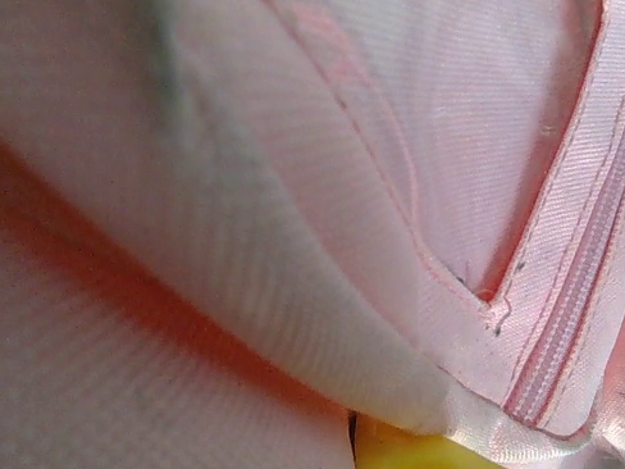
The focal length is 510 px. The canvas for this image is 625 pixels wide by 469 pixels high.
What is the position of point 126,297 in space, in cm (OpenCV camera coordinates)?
(-2.1, 0.7, 5.6)

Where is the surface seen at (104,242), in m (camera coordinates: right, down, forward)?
(-0.023, 0.001, 0.056)

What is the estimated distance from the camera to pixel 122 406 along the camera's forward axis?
0.166 ft

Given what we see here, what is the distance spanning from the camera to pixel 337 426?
0.232 ft

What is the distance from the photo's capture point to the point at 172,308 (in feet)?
0.20

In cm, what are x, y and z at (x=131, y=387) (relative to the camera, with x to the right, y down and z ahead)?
(-1.9, 1.6, 5.2)

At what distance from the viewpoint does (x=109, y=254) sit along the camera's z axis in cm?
5.6

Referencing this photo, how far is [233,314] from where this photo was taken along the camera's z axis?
0.199ft

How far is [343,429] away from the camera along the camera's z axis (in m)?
0.07

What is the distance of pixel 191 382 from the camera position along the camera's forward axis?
57mm

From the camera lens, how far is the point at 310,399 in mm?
70

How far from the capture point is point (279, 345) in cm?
6.4
